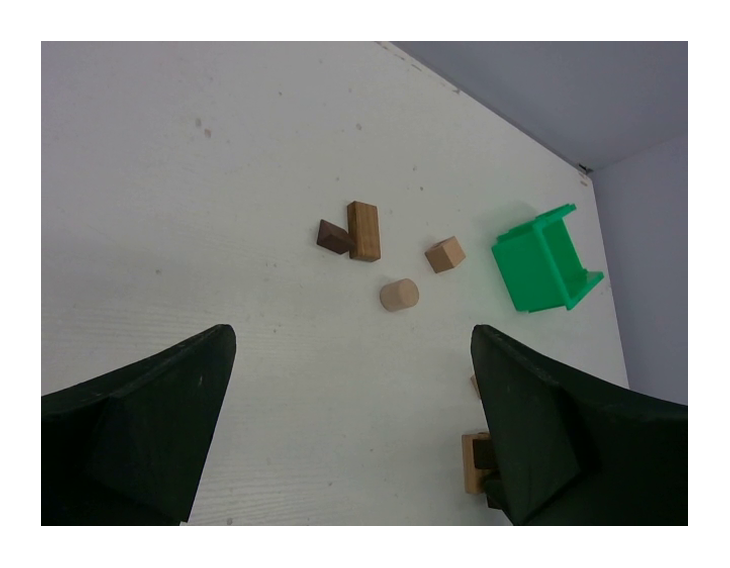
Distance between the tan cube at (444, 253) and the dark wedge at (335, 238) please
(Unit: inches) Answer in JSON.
{"value_in": 6}

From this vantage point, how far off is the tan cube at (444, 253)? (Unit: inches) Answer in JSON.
{"value_in": 18}

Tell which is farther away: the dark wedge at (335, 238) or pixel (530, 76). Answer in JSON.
{"value": "pixel (530, 76)"}

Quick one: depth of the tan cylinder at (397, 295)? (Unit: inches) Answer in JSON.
{"value_in": 16}

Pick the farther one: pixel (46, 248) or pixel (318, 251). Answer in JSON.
{"value": "pixel (318, 251)"}

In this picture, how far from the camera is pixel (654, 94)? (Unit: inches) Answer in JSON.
{"value_in": 27}

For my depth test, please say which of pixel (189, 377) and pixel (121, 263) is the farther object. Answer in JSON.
{"value": "pixel (121, 263)"}

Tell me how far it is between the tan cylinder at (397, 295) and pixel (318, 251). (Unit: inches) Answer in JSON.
{"value_in": 4}

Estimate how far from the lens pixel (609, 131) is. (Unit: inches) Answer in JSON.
{"value_in": 30}

